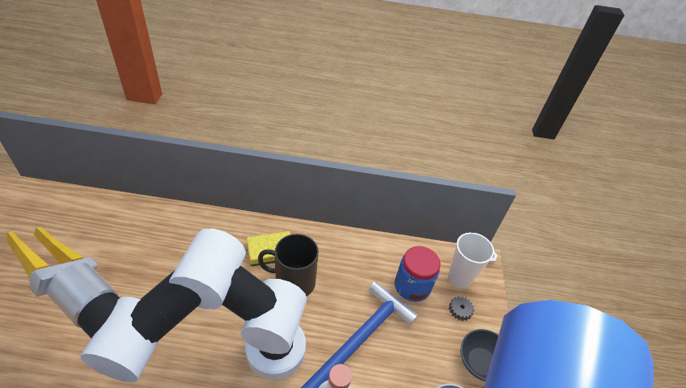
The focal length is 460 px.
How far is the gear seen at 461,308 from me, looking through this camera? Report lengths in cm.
95.0 centimeters
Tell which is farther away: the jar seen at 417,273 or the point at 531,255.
The point at 531,255
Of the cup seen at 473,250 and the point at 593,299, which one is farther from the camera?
The point at 593,299
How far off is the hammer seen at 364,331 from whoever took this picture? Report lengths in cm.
88.3 centimeters
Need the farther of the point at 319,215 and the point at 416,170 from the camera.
The point at 416,170
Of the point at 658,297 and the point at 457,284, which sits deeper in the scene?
The point at 658,297
